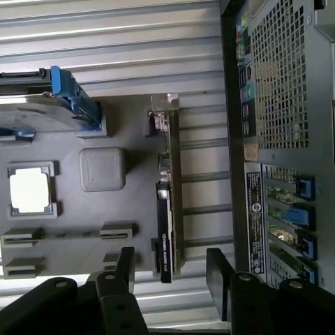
Depth estimate for the processor chip at pixel (x=32, y=191), please. [centimeters] Leave out the unit. Answer: 29.7
Tell me which of the thin dark strip at pixel (x=164, y=218) and point (x=125, y=145) is more distant from the lens. Answer: point (x=125, y=145)
Estimate the camera's range to point (x=116, y=59). [centimeters] Leave out the unit. Answer: 31.7
Guess how far point (x=93, y=166) is from the lens. [centimeters] Leave out the unit. Answer: 17.7
